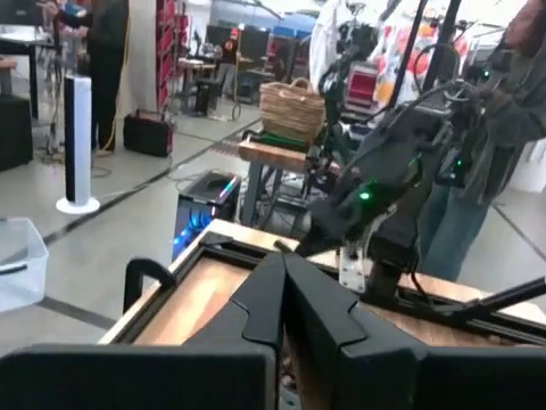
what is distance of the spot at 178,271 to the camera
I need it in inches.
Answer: 26.6
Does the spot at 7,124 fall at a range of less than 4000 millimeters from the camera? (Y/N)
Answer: Y
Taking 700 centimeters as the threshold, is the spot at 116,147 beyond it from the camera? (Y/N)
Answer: N
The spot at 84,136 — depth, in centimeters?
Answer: 245.9
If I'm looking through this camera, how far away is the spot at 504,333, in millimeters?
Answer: 690
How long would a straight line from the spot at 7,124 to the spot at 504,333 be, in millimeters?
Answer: 3573
